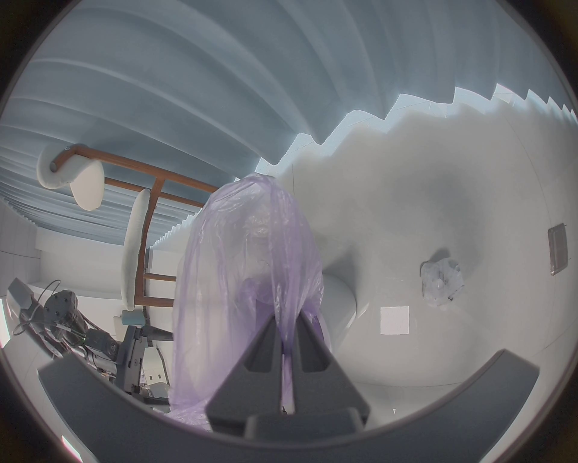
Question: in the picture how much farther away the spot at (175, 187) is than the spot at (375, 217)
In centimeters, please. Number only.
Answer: 28.4

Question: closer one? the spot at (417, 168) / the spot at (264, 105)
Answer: spot at (417, 168)

